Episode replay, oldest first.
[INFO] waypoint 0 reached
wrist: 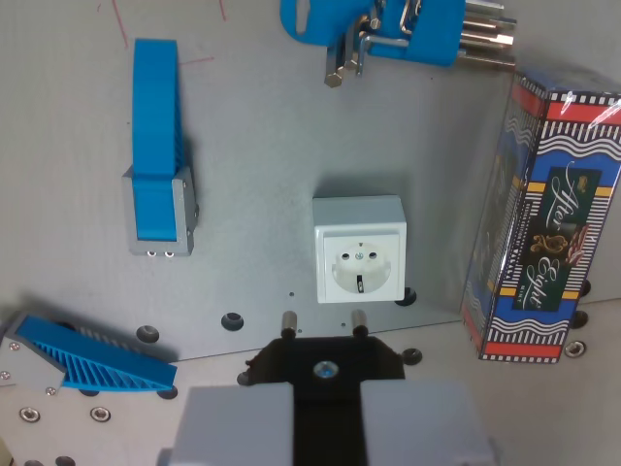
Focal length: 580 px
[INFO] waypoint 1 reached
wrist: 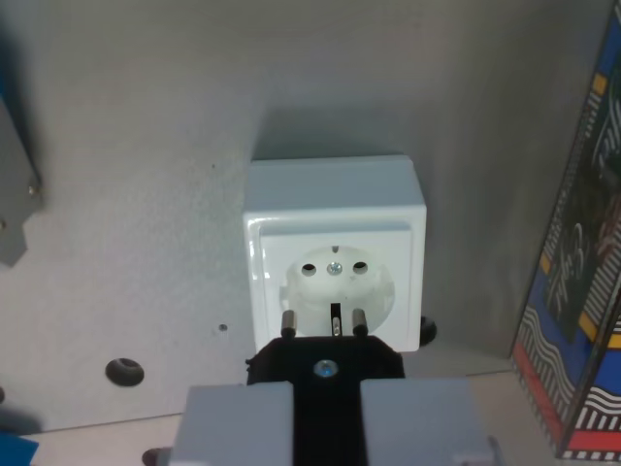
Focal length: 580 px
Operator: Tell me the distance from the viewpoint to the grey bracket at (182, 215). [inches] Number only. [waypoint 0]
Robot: 15.2
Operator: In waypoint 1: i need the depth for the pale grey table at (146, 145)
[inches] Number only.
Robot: 9.0
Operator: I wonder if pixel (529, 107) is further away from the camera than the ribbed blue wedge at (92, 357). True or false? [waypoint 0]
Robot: False.
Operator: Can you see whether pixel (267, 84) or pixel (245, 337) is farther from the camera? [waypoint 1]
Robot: pixel (245, 337)
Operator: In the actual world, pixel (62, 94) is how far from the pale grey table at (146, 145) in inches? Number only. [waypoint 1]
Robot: 1.4
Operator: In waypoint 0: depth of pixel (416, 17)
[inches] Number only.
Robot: 13.7
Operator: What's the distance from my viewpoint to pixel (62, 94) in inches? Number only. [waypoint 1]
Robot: 8.6
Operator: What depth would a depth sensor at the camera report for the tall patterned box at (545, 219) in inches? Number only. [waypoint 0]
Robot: 14.6
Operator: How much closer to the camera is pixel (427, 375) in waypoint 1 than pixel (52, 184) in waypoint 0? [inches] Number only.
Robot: 5.2
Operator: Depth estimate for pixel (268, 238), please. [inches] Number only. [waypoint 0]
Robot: 17.3
